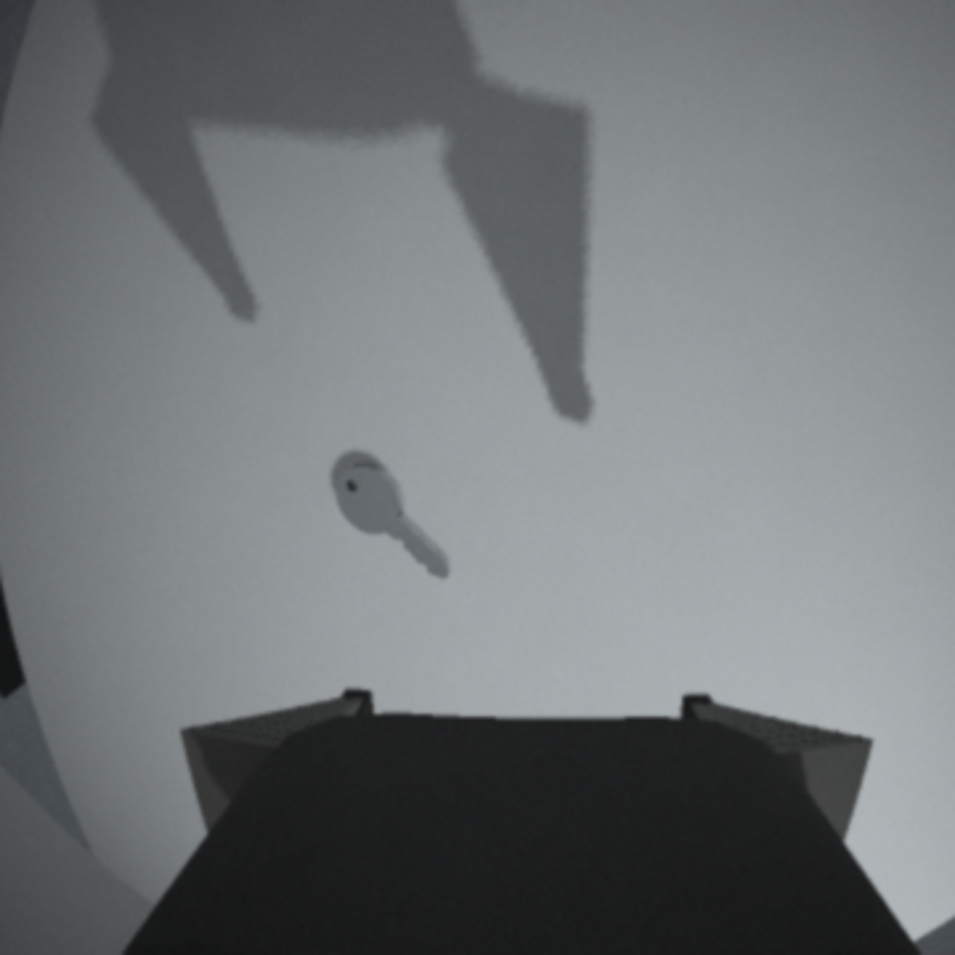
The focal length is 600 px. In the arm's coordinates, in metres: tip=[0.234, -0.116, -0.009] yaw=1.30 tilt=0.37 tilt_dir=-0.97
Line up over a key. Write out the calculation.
Key: pixel (385, 513)
Going straight down, the gripper lands at: (573, 587)
Offset right in the picture ≈ -0.058 m
Offset up in the picture ≈ 0.018 m
Picture right, in the arm's axes = (cos(yaw), sin(yaw)) = (cos(1.30), sin(1.30)) = (0.267, 0.964)
Picture up, in the arm's axes = (-sin(yaw), cos(yaw)) = (-0.964, 0.267)
Move = offset right × picture right + offset up × picture up = -0.058 × (0.267, 0.964) + 0.018 × (-0.964, 0.267) = (-0.033, -0.051) m
Target = tip + move = (0.234, -0.116) + (-0.033, -0.051) = (0.201, -0.167) m
Length of the move = √((-0.033)² + (-0.051)²) = 0.061 m
Lined up before moving (within 0.02 m)? 0.061 ≥ 0.02, so no
